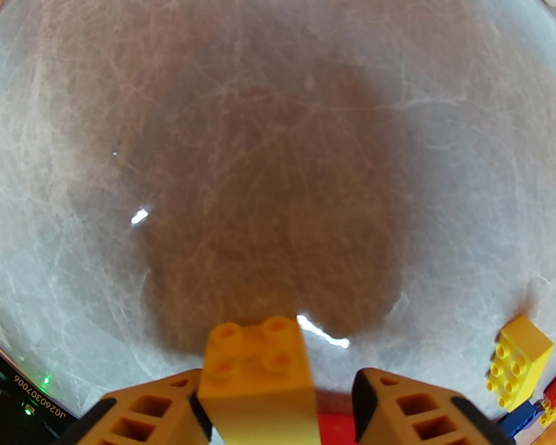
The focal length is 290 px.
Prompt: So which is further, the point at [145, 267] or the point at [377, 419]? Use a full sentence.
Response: Measured from the camera, the farther of the point at [145, 267] and the point at [377, 419] is the point at [145, 267].

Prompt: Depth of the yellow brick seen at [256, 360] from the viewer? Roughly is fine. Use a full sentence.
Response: Relative to the camera, the yellow brick seen at [256, 360] sits at a depth of 74 millimetres.

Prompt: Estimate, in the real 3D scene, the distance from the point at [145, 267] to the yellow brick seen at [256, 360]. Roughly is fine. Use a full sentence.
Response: The point at [145, 267] and the yellow brick seen at [256, 360] sit about 46 millimetres from each other.

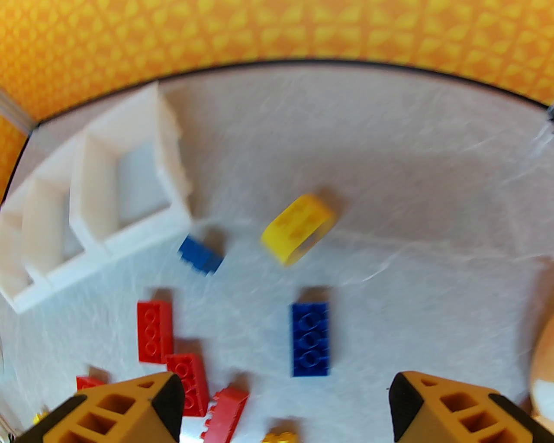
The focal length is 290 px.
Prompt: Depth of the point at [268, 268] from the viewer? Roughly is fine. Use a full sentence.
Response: Relative to the camera, the point at [268, 268] sits at a depth of 279 millimetres.

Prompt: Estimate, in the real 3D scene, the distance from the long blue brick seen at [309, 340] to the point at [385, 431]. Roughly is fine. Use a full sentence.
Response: The long blue brick seen at [309, 340] and the point at [385, 431] sit about 124 millimetres from each other.

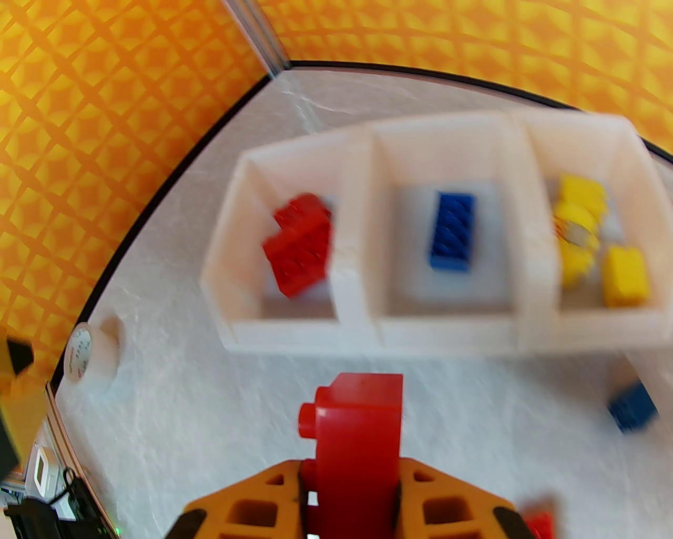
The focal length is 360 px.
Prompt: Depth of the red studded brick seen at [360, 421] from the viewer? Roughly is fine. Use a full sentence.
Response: Relative to the camera, the red studded brick seen at [360, 421] sits at a depth of 75 millimetres.

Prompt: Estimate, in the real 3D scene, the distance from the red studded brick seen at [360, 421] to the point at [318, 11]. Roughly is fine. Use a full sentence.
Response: The red studded brick seen at [360, 421] and the point at [318, 11] sit about 545 millimetres from each other.

